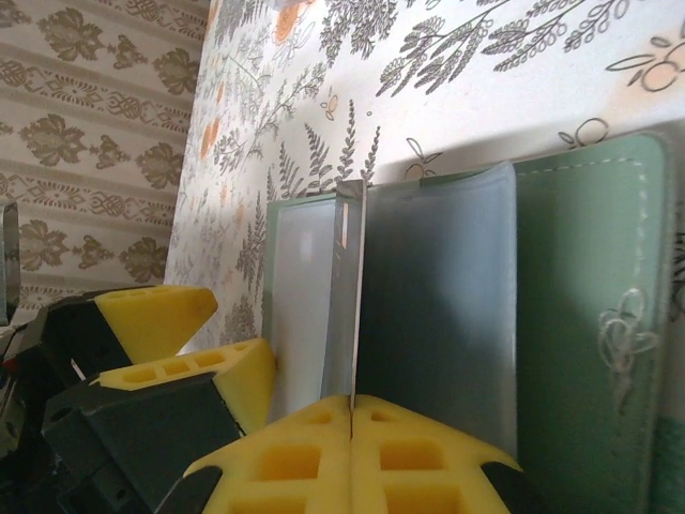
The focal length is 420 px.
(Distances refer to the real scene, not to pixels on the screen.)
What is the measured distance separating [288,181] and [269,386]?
101mm

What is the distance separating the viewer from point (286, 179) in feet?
0.70

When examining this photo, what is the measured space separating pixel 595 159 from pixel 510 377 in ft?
0.14

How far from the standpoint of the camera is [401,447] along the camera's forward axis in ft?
0.23

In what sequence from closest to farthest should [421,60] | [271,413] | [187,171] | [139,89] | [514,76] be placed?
[514,76] → [421,60] → [271,413] → [187,171] → [139,89]

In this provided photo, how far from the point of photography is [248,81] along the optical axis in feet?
1.02

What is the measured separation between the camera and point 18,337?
191mm

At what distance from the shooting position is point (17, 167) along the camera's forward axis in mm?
533

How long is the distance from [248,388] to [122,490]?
0.156 ft

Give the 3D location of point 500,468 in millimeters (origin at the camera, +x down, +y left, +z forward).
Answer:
(31, -23, 61)

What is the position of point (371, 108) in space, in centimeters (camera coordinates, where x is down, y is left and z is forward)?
(-5.3, -0.9, 14.9)

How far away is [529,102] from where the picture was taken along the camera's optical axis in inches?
3.59

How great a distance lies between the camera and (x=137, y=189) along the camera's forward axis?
603mm

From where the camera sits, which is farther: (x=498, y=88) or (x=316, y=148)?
(x=316, y=148)

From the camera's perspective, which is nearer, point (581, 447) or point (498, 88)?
point (581, 447)

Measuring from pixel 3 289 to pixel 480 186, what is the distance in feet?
0.57

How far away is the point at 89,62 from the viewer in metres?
0.56
